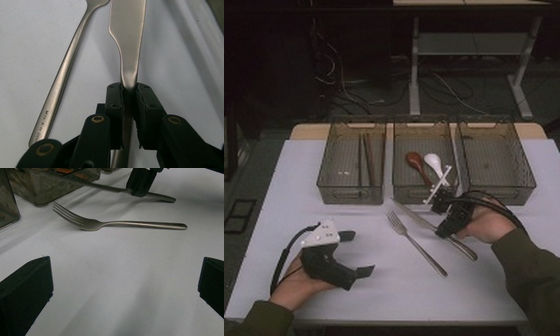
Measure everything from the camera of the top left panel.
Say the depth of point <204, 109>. 12.1 cm
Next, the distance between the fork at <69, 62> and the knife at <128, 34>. 6.0 cm
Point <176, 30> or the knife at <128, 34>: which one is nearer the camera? The knife at <128, 34>
